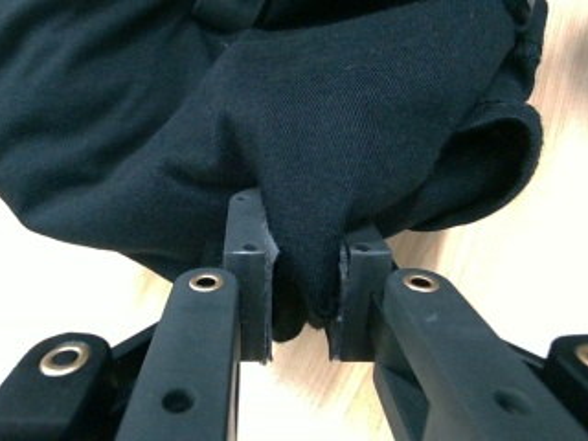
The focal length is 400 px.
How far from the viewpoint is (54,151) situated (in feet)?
0.45

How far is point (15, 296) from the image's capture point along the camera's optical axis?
0.27 meters

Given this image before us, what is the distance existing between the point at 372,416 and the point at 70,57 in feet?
0.58

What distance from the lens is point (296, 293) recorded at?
0.09 meters

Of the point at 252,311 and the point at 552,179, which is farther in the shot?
the point at 552,179

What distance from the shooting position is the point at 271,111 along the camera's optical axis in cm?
9.5

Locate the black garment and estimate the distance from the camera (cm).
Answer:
[254, 118], 9.7 cm

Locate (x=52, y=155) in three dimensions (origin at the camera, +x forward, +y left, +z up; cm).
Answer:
(13.8, 8.8, 2.4)

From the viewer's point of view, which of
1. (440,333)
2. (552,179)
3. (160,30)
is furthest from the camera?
(552,179)

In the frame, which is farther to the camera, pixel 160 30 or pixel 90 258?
pixel 90 258

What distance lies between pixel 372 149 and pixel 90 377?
71 millimetres

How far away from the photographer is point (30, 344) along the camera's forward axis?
0.24 metres

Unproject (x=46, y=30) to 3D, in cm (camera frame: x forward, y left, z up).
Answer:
(13.5, 8.9, 6.9)

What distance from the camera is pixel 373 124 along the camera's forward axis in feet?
0.30

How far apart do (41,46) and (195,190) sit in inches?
3.27

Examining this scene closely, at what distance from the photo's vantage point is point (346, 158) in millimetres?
91

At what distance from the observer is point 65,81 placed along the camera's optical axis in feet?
0.45
